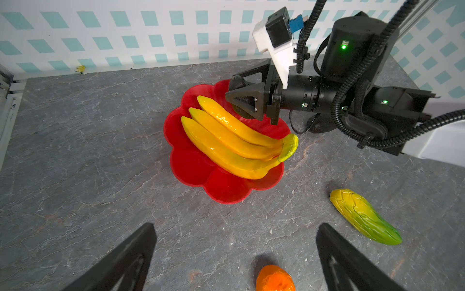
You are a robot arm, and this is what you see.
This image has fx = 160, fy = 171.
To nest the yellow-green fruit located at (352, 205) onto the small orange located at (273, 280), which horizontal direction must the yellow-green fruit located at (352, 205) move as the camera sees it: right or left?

left

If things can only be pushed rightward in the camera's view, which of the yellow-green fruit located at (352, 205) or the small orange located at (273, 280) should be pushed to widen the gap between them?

the yellow-green fruit

